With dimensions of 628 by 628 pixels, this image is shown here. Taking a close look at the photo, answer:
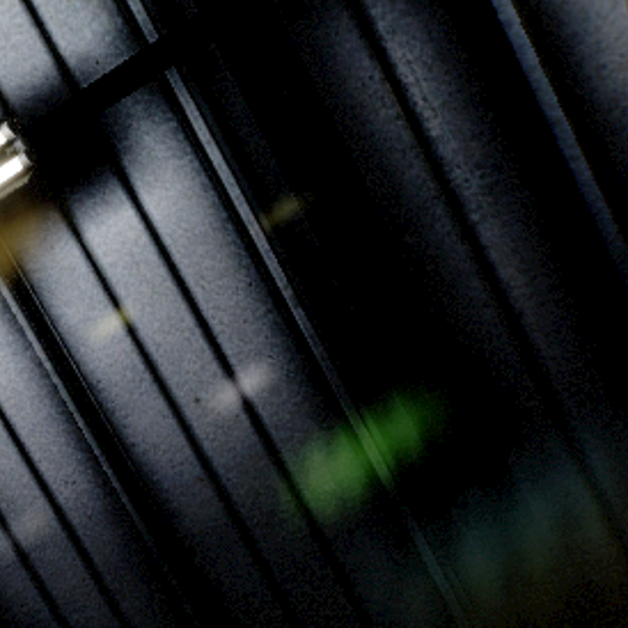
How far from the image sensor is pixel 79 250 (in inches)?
161

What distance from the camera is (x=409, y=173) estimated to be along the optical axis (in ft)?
13.0

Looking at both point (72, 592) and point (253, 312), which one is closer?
point (253, 312)

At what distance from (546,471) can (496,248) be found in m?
1.25

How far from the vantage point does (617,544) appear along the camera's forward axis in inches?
170

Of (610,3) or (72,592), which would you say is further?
(72,592)

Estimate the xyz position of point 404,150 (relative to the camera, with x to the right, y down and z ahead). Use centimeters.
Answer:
(42, -82, 395)

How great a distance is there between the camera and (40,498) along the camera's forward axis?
4.38m

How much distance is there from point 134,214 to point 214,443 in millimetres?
1413

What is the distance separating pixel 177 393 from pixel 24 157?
158 cm

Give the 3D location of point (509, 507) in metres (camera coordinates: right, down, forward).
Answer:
(0.88, 0.92, 3.66)

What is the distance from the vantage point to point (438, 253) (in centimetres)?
405

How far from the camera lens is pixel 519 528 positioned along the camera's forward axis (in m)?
3.67

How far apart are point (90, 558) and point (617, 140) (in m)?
3.74

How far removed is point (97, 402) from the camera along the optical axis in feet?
13.9

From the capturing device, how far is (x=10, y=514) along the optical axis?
14.5 ft

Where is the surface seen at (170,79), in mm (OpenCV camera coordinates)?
(-784, -1241, 3896)

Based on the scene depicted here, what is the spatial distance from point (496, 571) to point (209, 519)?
162cm

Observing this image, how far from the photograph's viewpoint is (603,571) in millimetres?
4353

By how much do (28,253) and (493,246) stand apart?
255cm
